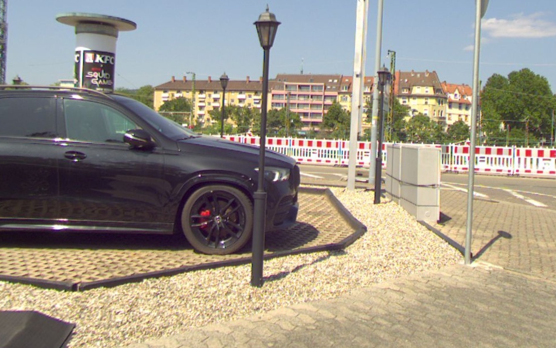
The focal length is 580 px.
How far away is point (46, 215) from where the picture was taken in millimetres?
6260

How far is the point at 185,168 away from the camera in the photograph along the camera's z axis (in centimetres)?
619

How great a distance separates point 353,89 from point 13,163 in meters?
6.60

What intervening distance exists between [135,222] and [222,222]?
923 mm

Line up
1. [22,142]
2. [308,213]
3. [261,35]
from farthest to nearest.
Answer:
[308,213] → [22,142] → [261,35]

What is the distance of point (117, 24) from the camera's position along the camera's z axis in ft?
58.4

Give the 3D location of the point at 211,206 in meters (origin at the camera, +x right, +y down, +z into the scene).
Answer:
(-0.71, 0.34, 6.30)

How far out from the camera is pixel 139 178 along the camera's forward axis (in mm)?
6262

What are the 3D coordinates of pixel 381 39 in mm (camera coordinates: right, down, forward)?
(2727, -3418, 15138)

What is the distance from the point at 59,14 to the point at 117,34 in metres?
1.77

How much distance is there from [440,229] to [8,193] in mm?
5394

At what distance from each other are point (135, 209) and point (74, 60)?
41.6 ft

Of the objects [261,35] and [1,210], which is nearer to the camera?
[261,35]

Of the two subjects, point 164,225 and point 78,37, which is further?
point 78,37

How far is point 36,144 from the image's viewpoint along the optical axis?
6.11 m

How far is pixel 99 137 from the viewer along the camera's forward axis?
24.6ft

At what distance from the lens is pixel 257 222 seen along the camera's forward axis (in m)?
6.51

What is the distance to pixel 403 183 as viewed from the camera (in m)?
9.71

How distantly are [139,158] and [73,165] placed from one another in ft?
2.27

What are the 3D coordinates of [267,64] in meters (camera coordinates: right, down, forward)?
(-0.09, -0.89, 4.88)

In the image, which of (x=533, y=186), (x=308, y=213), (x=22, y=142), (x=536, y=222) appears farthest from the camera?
(x=533, y=186)

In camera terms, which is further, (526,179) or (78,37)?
(526,179)

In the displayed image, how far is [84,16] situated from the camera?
54.5ft
